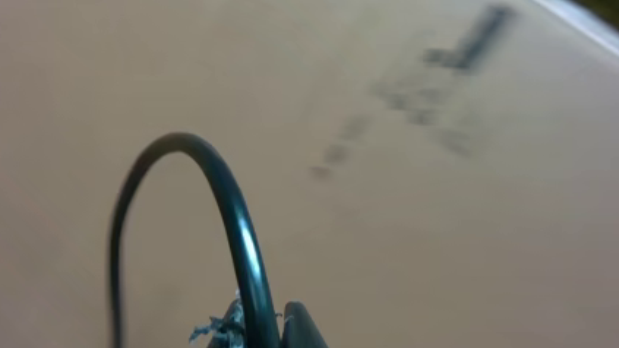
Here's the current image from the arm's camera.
> Work out how far the point at (362, 261) is from the camera's viewpoint.
1. 0.933m
2. 0.135m
3. 0.257m
4. 0.490m
4. 0.490m
> Taking depth into account, what's the distance between the point at (496, 91) and the point at (272, 233)?
1. 0.062m
2. 0.257m
3. 0.100m
4. 0.160m
2. 0.257m
> If you measured straight from the point at (362, 261) to the point at (94, 103) with a ruler, what would you get?
1. 0.094m
2. 0.223m
3. 0.145m
4. 0.342m
4. 0.342m
> Tell me which of the point at (272, 233) and the point at (504, 138) is more distant from the lens.
1. the point at (504, 138)
2. the point at (272, 233)
2. the point at (272, 233)
> Give me the direct distance from the point at (504, 138) to the point at (215, 255).
1. 0.543m
2. 0.316m
2. 0.316m
> Camera-to-point at (496, 91) range?
1. 0.203m
2. 0.429m
2. 0.429m
> From the camera, how far is the point at (94, 103)?
1. 0.762m
2. 0.354m
3. 0.519m
3. 0.519m
